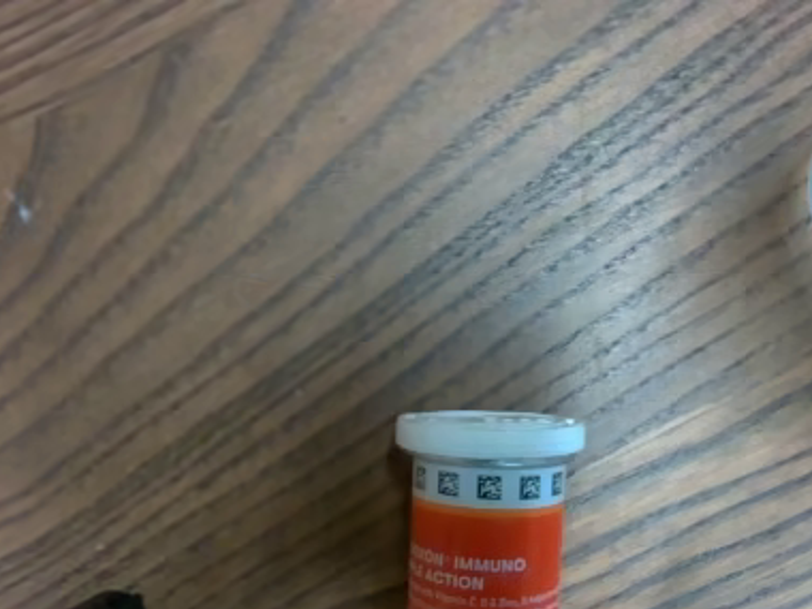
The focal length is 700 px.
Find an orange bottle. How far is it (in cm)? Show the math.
Pixel: (494, 456)
Opposite edges: (409, 590), (556, 590)
Apparent size = 556 − 409 = 147 px
Actual size ≈ 2.6 cm
Depth = focal length × actual size ÷ apparent size = 700 × 2.6 ÷ 147 = 12.4 cm
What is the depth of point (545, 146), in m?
0.145
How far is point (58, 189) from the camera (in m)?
0.148
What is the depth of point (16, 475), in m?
0.149
